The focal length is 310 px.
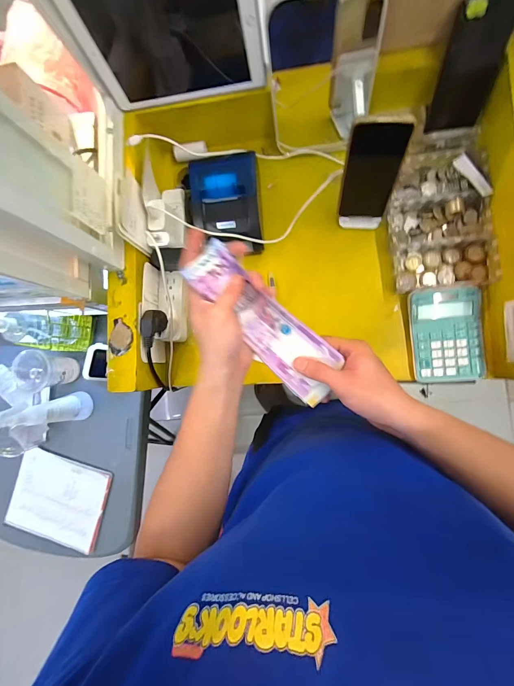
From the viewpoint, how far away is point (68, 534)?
770 millimetres

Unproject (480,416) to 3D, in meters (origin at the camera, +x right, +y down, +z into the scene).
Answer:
(0.990, 0.324, 1.380)

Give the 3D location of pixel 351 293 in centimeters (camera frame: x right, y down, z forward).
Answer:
(16.3, -8.4, 53.3)

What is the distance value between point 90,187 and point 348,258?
0.408 metres

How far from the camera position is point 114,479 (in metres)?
0.767

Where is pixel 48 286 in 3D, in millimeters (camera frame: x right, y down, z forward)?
(-285, -77, 425)

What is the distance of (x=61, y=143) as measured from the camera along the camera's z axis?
47.3 cm

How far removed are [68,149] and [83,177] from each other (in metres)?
0.117

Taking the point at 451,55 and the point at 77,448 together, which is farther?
the point at 77,448

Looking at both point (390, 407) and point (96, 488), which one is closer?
point (390, 407)

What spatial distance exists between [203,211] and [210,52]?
0.435 metres

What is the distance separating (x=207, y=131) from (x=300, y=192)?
20.2 centimetres

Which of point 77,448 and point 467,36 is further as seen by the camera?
point 77,448

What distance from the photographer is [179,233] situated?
1.804 ft

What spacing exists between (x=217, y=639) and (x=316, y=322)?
43.6 centimetres

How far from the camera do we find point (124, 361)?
0.480 metres

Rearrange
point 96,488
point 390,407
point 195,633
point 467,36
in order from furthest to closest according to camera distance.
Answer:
1. point 96,488
2. point 467,36
3. point 390,407
4. point 195,633

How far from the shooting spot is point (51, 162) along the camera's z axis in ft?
1.354

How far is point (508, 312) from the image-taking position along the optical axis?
0.442 meters

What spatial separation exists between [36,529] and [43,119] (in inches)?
35.12

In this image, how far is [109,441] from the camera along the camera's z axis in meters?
0.783

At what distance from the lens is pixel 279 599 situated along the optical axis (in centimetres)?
18.8

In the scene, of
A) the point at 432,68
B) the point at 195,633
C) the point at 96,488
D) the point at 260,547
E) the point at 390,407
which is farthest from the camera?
the point at 96,488
